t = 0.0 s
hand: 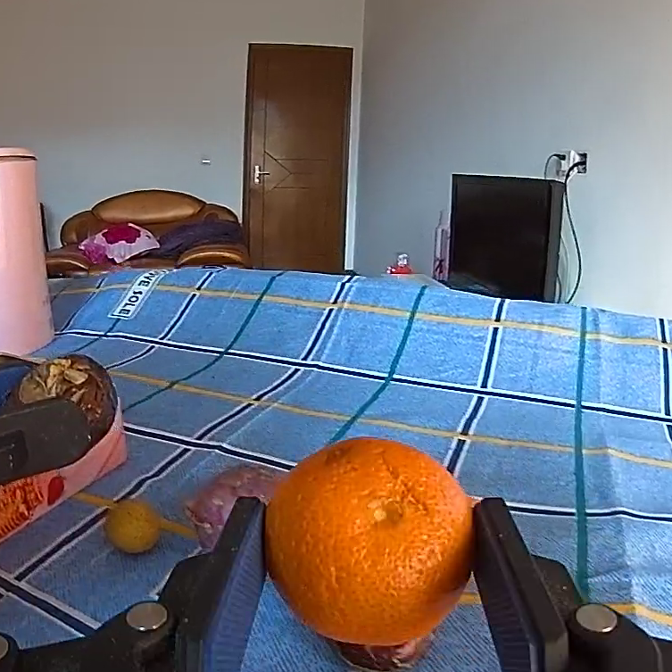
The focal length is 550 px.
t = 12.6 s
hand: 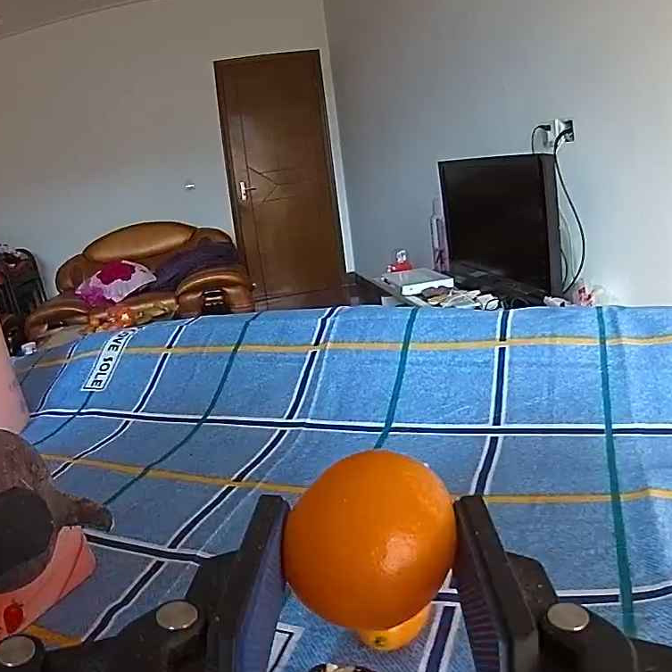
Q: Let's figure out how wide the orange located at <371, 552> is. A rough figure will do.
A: Roughly 3 cm.
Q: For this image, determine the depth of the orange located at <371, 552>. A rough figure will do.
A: Roughly 10 cm.
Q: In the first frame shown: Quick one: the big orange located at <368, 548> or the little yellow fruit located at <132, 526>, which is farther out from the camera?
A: The little yellow fruit.
